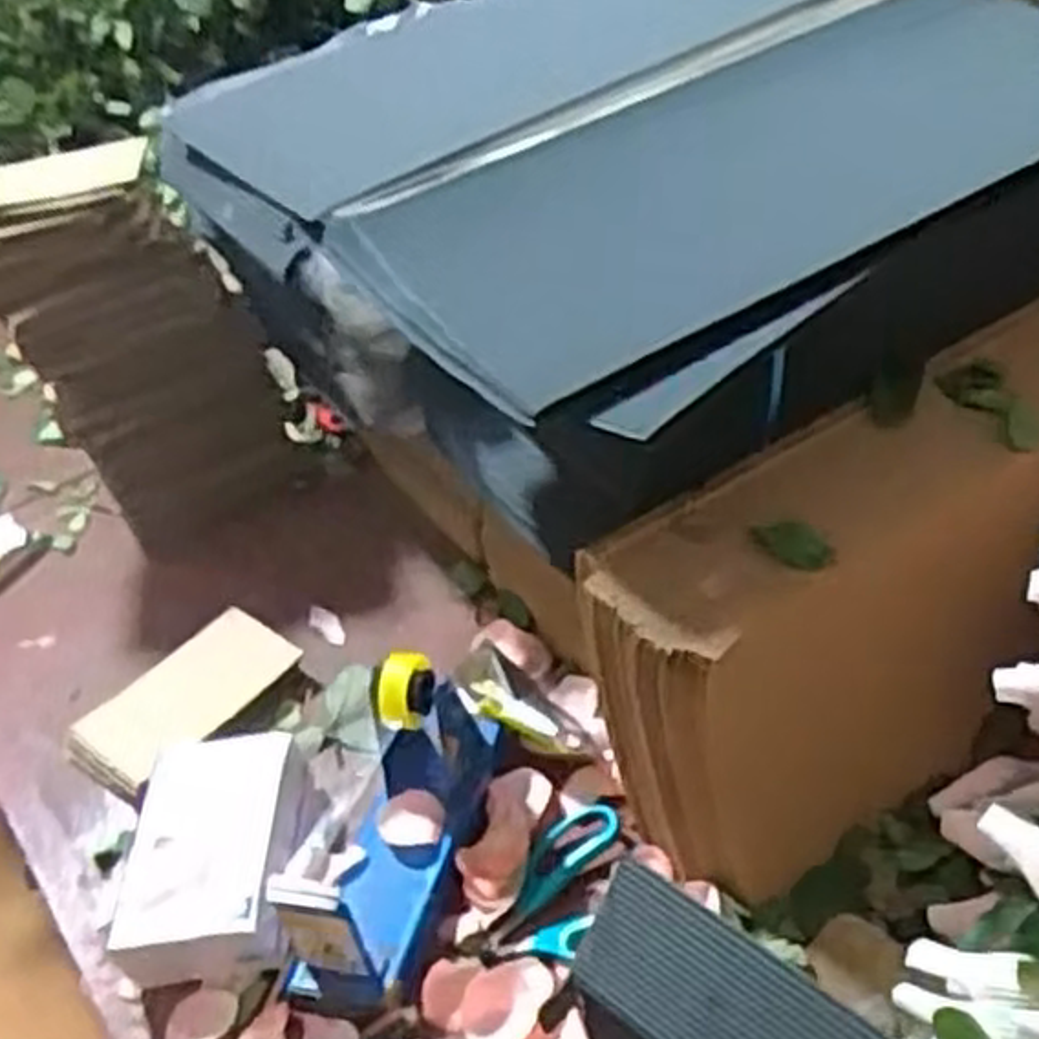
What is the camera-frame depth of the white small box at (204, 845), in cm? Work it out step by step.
Edge pixels: (222, 737), (188, 982)
Actual size across the view: about 15.3 cm
Apparent size = sqrt((222 - 188)^2 + (982 - 737)^2) = 247 px
Focal length: about 1270 px
Depth = focal length * actual size / apparent size = 1270 * 15.3 / 247 = 78.7 cm
